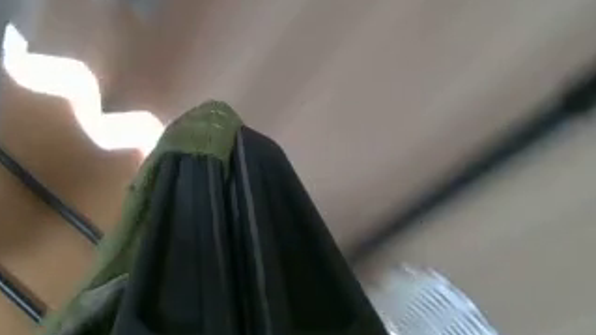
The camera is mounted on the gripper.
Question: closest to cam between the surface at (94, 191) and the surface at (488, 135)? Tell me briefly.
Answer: The surface at (488, 135), I think.

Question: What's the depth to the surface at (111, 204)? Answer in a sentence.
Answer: It's roughly 97.8 centimetres from the lens.

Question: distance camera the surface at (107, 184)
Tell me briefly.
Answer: 98.7 centimetres, roughly.

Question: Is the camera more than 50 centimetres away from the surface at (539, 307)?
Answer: yes

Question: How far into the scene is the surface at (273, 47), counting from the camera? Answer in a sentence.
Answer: It's roughly 78.0 centimetres from the lens.

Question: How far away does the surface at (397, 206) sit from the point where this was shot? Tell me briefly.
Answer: Estimated at 88.3 centimetres.

